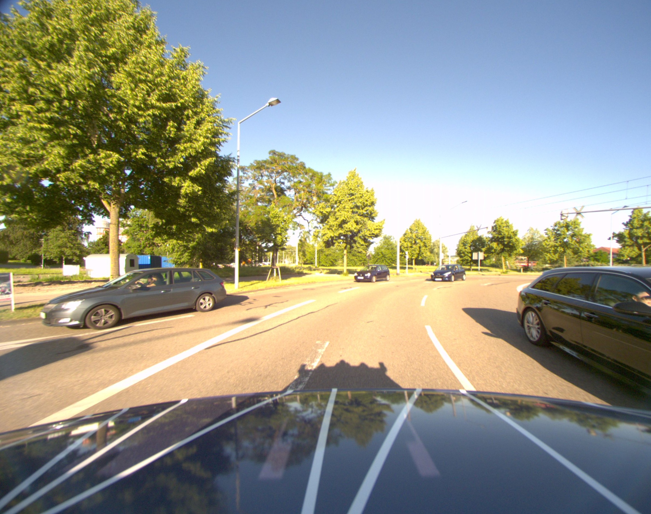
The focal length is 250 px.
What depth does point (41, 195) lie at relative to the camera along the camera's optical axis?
36.7 feet

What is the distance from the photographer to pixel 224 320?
7444mm

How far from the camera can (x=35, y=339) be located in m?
5.98

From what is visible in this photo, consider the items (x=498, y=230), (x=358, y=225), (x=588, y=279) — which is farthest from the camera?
(x=498, y=230)

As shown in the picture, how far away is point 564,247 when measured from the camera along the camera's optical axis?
39142 mm

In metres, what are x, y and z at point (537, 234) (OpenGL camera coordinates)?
(41.15, 4.27, -46.86)

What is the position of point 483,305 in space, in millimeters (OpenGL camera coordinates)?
(5884, -1802, -8973)

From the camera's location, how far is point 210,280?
839cm

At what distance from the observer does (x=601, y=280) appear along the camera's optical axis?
3491 millimetres

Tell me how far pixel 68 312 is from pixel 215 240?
1806 cm

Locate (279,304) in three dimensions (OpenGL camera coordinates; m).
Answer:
(-1.83, -1.94, -10.10)

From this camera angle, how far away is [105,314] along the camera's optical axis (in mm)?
6080

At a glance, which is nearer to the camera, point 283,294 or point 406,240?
point 283,294

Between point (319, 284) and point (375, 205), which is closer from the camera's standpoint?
point (319, 284)

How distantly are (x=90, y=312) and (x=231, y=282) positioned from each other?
44.0ft

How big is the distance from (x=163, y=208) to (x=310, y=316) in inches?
345

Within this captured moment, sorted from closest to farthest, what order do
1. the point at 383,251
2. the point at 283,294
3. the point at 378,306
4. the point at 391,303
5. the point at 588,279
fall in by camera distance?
the point at 588,279 → the point at 378,306 → the point at 391,303 → the point at 283,294 → the point at 383,251

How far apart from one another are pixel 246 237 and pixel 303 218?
8.47m

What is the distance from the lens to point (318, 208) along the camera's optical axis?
25.9 metres

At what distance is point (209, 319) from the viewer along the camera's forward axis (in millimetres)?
7722

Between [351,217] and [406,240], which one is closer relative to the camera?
[351,217]

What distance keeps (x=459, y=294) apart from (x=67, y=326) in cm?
1385

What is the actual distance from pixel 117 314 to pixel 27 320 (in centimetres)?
345
